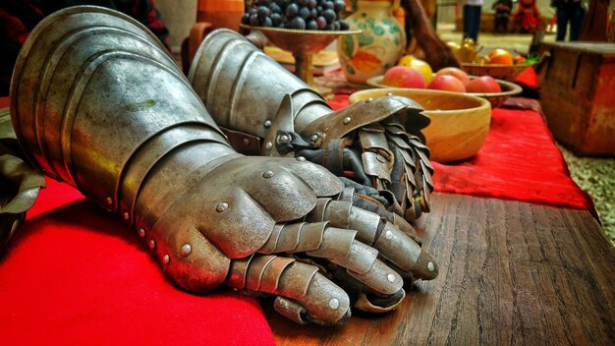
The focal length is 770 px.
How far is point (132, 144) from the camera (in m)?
0.750
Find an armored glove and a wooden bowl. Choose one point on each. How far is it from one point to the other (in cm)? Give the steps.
Armored glove: at (196, 175), depth ~ 74.0 cm
Wooden bowl: at (485, 95), depth ~ 117.7 cm
Offset in the image plane ~ 39.7 cm
Depth offset = 117.7 - 74.0 = 43.7 cm
Total distance = sqrt(offset in the image plane**2 + depth offset**2) = sqrt(39.7**2 + 43.7**2) = 59.0 cm
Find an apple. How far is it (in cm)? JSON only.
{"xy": [404, 78], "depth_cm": 123.6}
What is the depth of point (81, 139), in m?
0.760
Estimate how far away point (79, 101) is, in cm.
76.1
